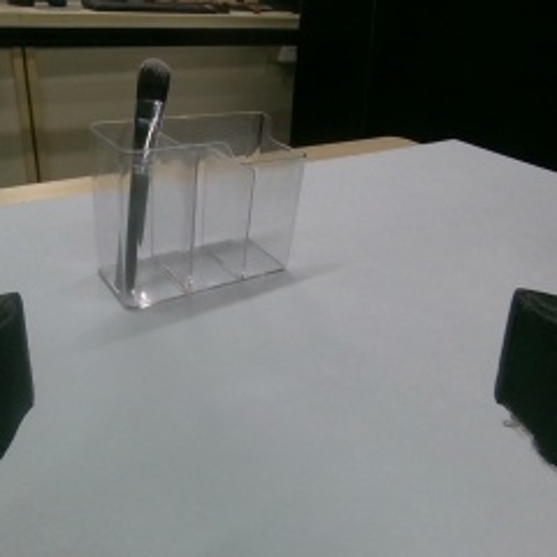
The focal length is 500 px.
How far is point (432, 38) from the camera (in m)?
1.29
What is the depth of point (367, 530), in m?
0.19
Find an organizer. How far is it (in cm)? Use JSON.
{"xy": [212, 237], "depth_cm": 31.3}
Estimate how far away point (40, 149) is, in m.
1.51
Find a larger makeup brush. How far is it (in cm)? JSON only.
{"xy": [154, 73], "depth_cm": 30.0}
